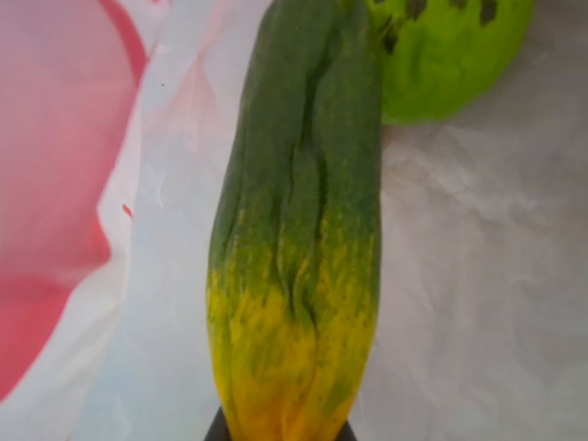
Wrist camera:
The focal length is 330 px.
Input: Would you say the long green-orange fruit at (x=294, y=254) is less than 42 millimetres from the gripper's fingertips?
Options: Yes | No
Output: No
